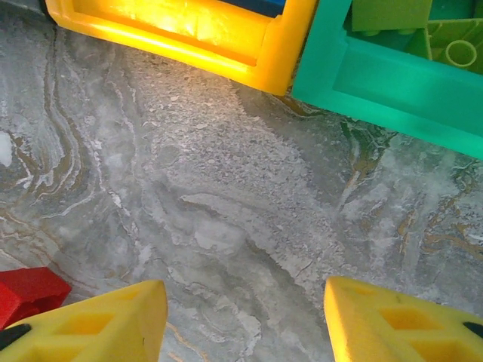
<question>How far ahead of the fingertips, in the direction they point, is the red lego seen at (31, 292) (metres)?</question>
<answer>Approx. 0.022 m.</answer>
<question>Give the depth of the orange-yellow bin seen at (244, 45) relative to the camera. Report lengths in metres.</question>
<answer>Approx. 0.122 m.</answer>
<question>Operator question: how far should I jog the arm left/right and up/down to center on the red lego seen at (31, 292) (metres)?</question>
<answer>Left: 0.090 m, down: 0.023 m.</answer>
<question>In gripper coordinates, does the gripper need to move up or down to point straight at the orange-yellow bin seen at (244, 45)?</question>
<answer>Up.</answer>
